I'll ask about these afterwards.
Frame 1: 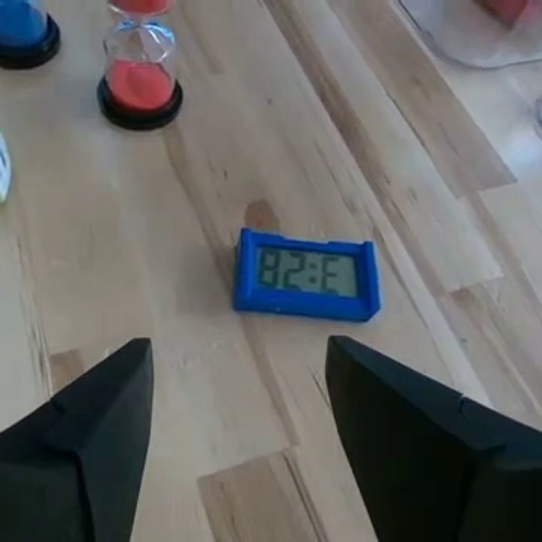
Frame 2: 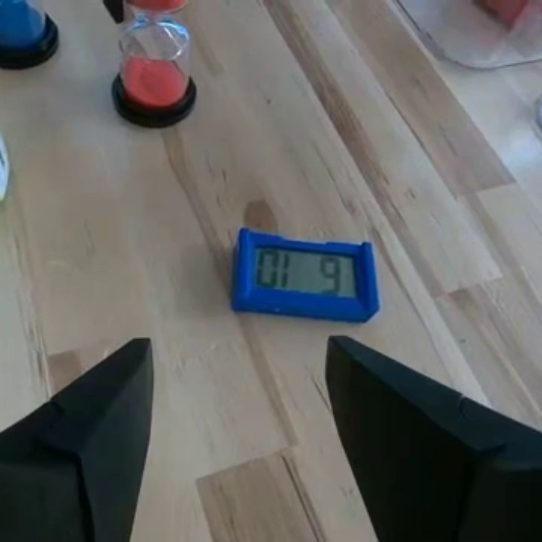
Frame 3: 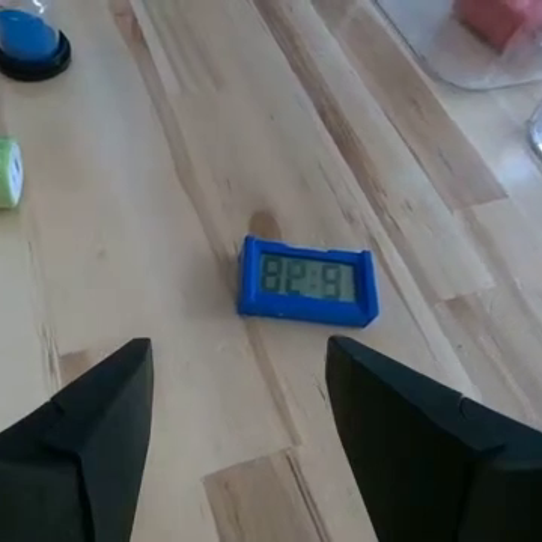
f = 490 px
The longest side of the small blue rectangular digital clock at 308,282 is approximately 6.3 centimeters.
